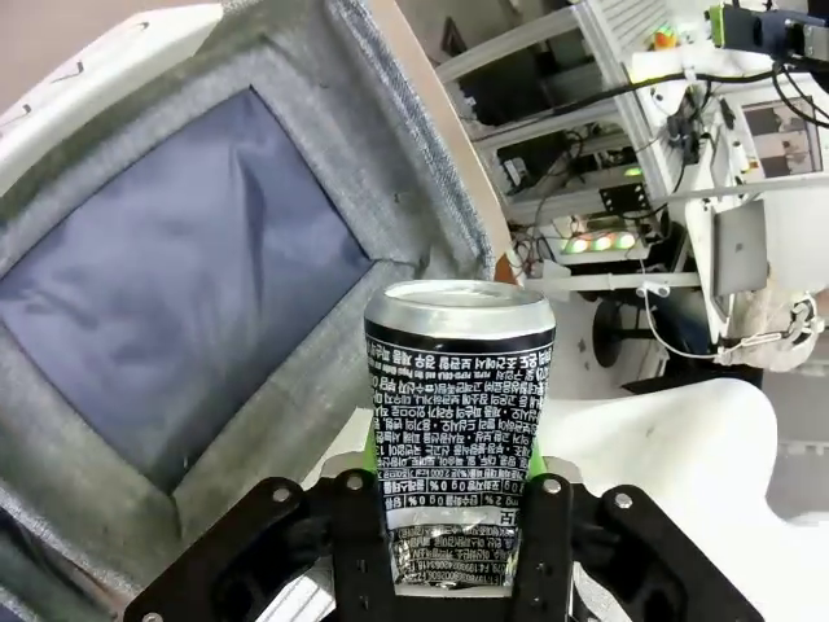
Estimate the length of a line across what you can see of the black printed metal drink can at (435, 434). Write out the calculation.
Actual span ≈ 3.9 cm
Opposite edges: (372, 434), (534, 434)
Span in the image = 534 - 372 = 162 px
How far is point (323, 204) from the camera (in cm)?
30.8
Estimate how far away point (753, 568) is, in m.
0.202
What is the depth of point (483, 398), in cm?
10.3
